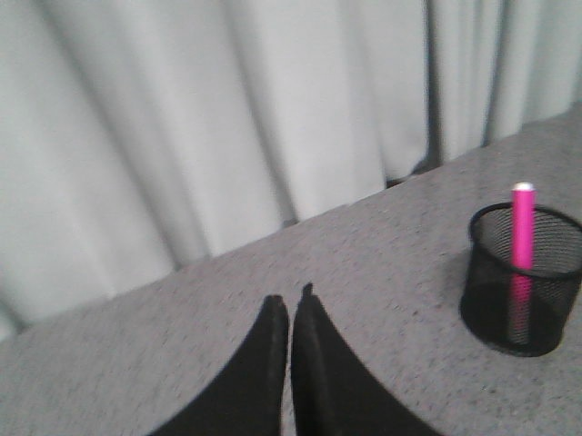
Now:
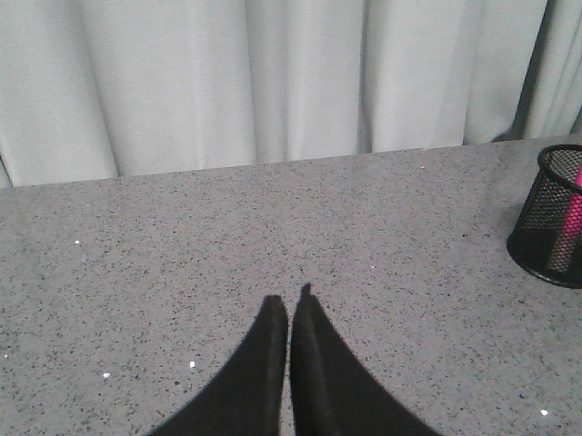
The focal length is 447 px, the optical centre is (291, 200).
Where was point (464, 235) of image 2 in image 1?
[415, 313]
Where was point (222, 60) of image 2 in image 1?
[102, 189]
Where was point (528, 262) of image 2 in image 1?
[487, 335]
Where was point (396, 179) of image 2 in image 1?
[330, 253]
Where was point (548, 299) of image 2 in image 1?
[518, 378]
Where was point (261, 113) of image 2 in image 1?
[166, 219]
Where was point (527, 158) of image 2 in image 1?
[453, 189]
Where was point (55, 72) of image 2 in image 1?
out of view
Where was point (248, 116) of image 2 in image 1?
[152, 231]
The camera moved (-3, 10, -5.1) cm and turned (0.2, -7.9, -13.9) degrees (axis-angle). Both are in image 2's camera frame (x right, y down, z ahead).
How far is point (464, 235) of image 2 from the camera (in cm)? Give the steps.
In image 1: (415, 313)
Lens distortion: small
Without the rotation = (415, 313) rotated by (-0.2, 7.9, 13.9) degrees = (451, 355)
Disparity in y = 355 - 235 = 120 px
Pixels from centre = 355 - 200 = 155 px
Depth = (focal length · move down - pixels from centre · move ahead) / disparity = (447 · 10 - 155 · (-5.1)) / 120 = (4470 - (-790.5)) / 120 = 5260.5 / 120 = 43.8 cm
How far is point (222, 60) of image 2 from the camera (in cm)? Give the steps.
In image 1: (102, 189)
Lens distortion: small
Without the rotation = (102, 189) rotated by (-0.2, 7.9, 13.9) degrees = (178, 155)
Disparity in y = 155 - 60 = 95 px
Pixels from centre = 155 - 200 = -45 px
Depth = (focal length · move down - pixels from centre · move ahead) / disparity = (447 · 10 - (-45) · (-5.1)) / 95 = (4470 - 229.5) / 95 = 4240.5 / 95 = 44.6 cm
